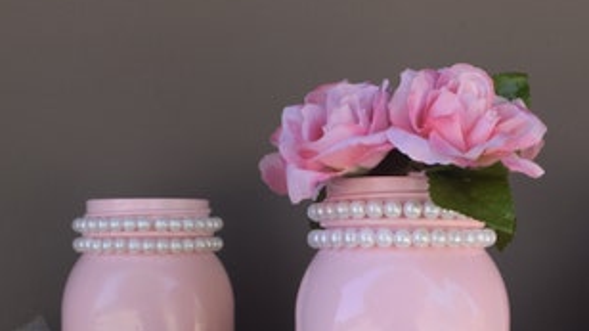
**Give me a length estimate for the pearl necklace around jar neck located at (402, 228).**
8.4cm

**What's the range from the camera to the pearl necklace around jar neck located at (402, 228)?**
61.7cm

